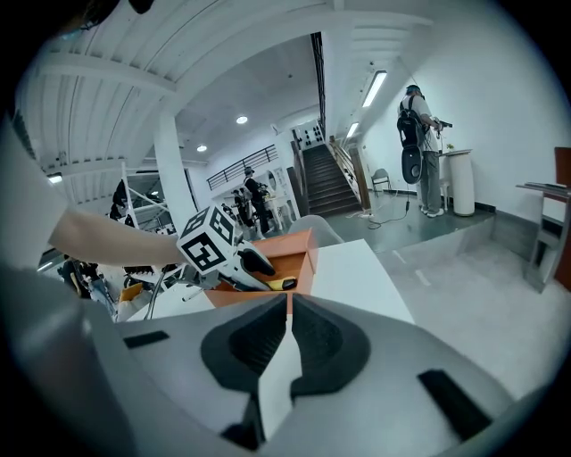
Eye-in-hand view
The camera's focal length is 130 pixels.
**The box at (302, 248) or the point at (387, 154), farther from camera?**
the point at (387, 154)

**Could you estimate how much farther the point at (353, 129) is from the camera than the point at (167, 200)?**
230 centimetres

**the point at (182, 170) vs the point at (379, 175), which is further away**
the point at (379, 175)

